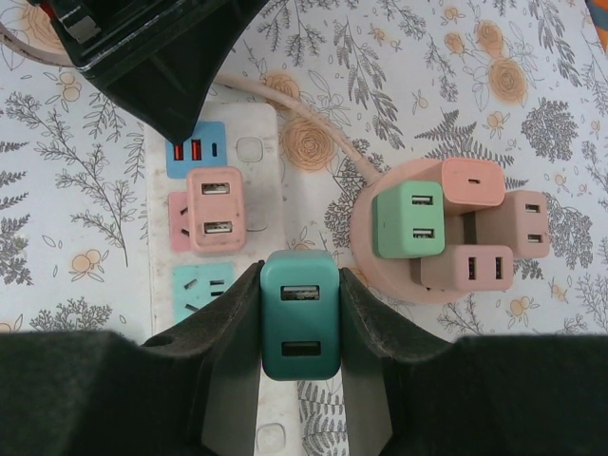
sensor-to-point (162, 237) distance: 20.7 cm
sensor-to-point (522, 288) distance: 30.3 cm
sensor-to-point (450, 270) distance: 20.5 cm
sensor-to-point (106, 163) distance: 23.2 cm
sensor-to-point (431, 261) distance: 21.9 cm
